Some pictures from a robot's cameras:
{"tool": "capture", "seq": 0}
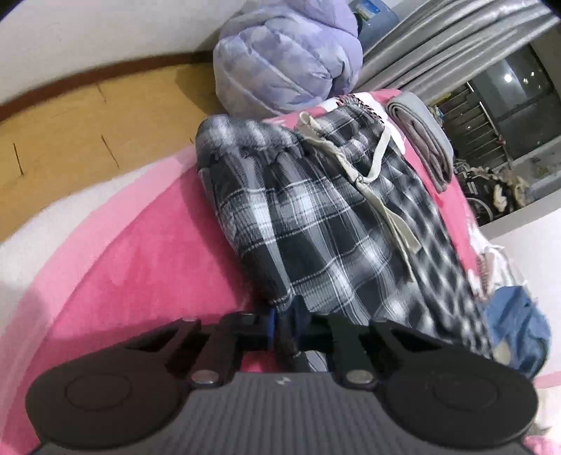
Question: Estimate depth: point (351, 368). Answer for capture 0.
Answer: 6.5 cm

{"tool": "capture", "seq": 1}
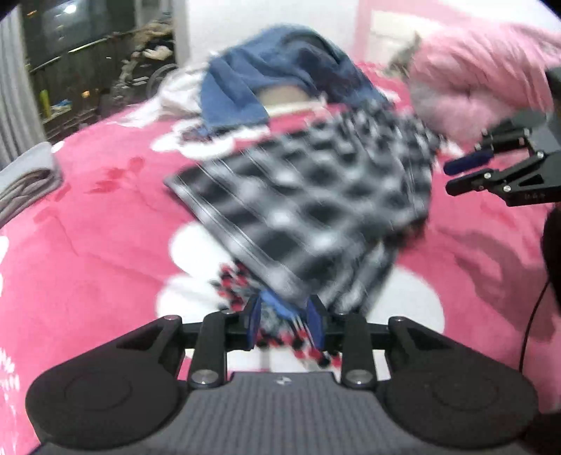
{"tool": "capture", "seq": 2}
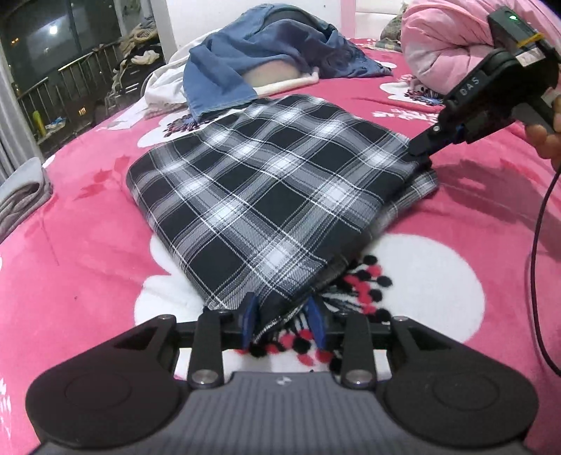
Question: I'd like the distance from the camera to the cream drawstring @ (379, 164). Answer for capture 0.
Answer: 29.4 cm

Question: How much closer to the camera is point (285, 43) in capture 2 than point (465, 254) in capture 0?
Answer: 9.7 cm

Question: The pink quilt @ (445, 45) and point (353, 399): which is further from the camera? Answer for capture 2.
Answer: the pink quilt @ (445, 45)

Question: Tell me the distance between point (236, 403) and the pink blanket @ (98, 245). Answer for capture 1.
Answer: 30.7 cm

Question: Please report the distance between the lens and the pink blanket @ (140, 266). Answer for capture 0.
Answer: 12.5 cm

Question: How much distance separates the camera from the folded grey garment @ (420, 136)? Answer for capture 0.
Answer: 51.1 cm

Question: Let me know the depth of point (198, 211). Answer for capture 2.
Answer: 20.5 cm

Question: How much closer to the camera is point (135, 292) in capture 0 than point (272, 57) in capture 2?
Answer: 33.9 cm

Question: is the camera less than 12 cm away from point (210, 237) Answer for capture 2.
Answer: no

